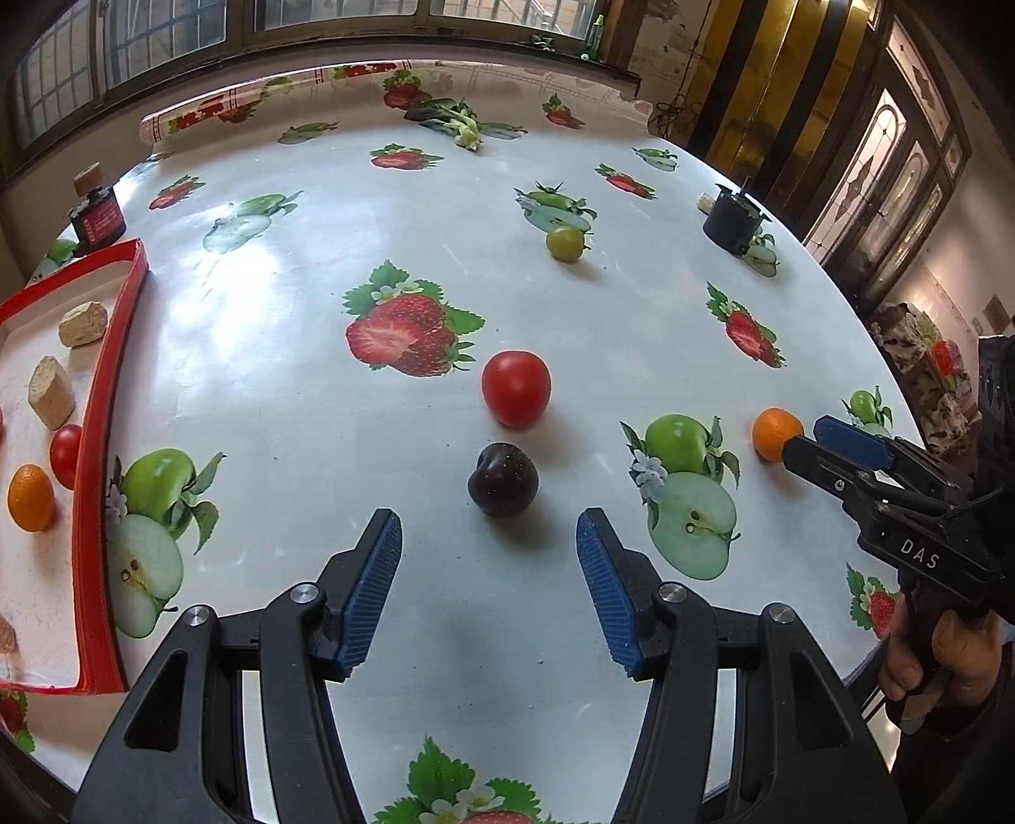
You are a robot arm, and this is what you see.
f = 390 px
Input: Teleop here, how wide is the small red tomato near (516, 379) so I can set the jaws? (in cm)
Output: Around 3.0 centimetres
Input: Give me the direct distance from the green fruit near (674, 438) to the small red tomato near (516, 379). (in cm)
Output: Around 9.8 centimetres
Input: Looking at this photo, what's the depth of the green fruit near (674, 438)? (in cm)
Output: Around 19.4 centimetres
